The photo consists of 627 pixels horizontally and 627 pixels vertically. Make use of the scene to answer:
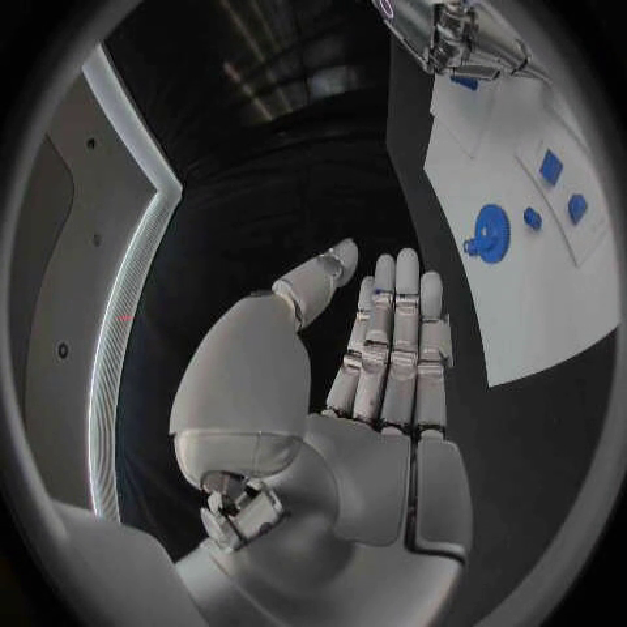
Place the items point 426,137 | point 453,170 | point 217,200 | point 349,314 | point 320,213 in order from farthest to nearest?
1. point 217,200
2. point 320,213
3. point 349,314
4. point 426,137
5. point 453,170

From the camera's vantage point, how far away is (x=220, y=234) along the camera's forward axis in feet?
2.886

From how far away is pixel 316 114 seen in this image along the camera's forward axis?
816 millimetres

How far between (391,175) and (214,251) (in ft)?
3.197

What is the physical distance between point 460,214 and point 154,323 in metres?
1.366

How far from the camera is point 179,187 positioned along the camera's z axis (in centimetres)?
126.6

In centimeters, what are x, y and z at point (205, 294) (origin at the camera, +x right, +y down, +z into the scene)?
(-53.8, -7.7, 77.4)

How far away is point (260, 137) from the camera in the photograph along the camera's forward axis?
0.946m

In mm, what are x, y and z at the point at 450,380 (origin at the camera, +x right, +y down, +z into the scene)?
(267, 106, 290)

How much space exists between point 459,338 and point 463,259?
0.384 feet

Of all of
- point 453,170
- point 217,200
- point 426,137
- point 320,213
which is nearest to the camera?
point 453,170

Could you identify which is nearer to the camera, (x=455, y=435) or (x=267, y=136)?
(x=455, y=435)

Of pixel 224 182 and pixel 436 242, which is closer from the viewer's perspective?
pixel 436 242

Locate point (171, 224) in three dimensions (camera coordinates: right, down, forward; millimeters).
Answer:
(-1180, -591, 1111)

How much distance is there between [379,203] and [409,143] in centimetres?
35.9

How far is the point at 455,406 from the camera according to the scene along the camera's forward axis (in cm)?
25.6

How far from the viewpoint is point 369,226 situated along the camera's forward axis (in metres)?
0.697

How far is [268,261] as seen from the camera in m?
0.738

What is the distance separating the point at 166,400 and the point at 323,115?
1506 millimetres

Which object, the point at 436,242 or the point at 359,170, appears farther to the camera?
the point at 359,170

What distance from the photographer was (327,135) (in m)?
0.897

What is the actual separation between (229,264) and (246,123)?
2.734 ft

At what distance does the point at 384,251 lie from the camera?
649mm
